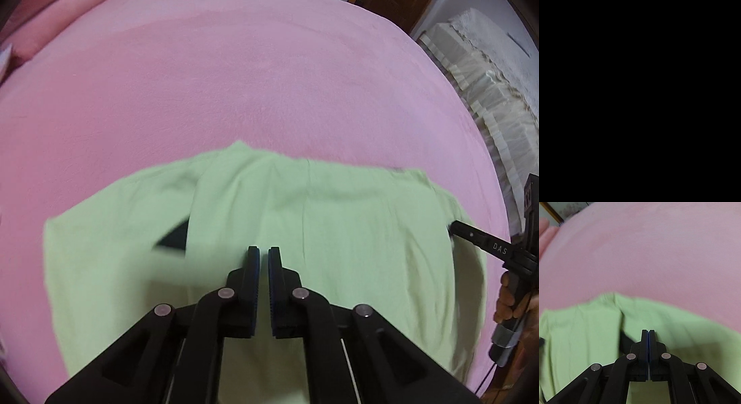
Camera-to-point at x=708, y=389 range? Answer: Roughly 43mm.
What distance is the point at x=705, y=386 from the camera at? Answer: Roughly 46mm.
how far away is the point at x=677, y=387 from the camera in this shot Answer: Roughly 49mm.
From the camera, how far is the point at x=609, y=382? Answer: Roughly 56mm.
